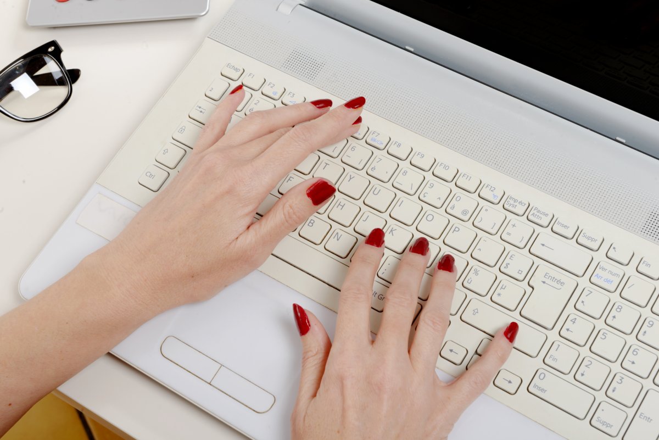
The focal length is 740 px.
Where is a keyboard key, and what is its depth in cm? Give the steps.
Location: (501, 321)
Edges: (465, 307), (541, 346)
Apparent size = √((541 - 465)² + (346 - 307)²) = 85 px
True size ≈ 5.2 cm
Depth = focal length · true size / apparent size = 740 · 5.2 / 85 = 45.3 cm
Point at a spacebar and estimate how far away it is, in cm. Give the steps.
Location: (312, 261)
Edges: (277, 244), (344, 278)
Apparent size = √((344 - 277)² + (278 - 244)²) = 75 px
True size ≈ 4.8 cm
Depth = focal length · true size / apparent size = 740 · 4.8 / 75 = 47.4 cm
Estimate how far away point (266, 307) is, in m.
0.460
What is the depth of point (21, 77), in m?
0.540
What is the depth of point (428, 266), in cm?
46.1
